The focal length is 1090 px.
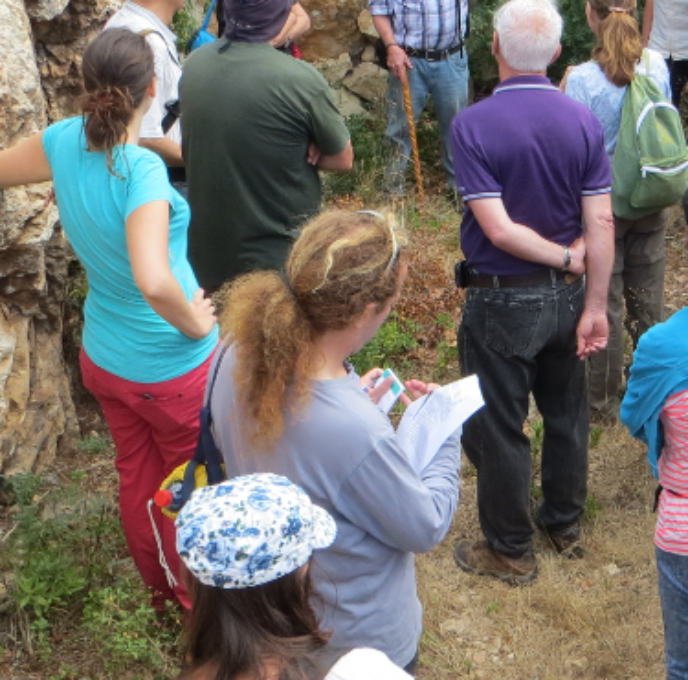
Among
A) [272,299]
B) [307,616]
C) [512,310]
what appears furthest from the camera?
[512,310]

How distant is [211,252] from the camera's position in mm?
4175

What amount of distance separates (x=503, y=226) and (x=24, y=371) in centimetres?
193

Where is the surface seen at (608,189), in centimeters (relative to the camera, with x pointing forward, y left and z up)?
(386, -95, 54)

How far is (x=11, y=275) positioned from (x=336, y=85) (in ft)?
13.4

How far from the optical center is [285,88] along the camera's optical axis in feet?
12.6

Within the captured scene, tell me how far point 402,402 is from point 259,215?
1.51 metres

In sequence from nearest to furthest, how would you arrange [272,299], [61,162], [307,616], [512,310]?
[307,616] < [272,299] < [61,162] < [512,310]

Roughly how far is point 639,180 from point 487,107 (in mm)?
985

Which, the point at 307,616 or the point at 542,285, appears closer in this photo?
the point at 307,616

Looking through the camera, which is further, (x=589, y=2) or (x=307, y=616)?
(x=589, y=2)

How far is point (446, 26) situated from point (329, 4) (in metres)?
1.33

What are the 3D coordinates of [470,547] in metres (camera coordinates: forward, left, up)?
(4.45, -0.52, -0.83)

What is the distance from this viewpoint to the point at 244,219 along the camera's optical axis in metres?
4.05

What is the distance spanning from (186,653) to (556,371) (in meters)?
2.54

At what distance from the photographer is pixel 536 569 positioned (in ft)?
14.3

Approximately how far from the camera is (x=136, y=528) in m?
3.78

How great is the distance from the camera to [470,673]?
3.93 metres

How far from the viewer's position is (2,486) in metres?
4.15

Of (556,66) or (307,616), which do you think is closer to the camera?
(307,616)

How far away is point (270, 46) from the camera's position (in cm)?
393

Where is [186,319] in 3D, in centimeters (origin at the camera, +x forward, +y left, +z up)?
(329, 47, 6)

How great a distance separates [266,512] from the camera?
1.77 metres
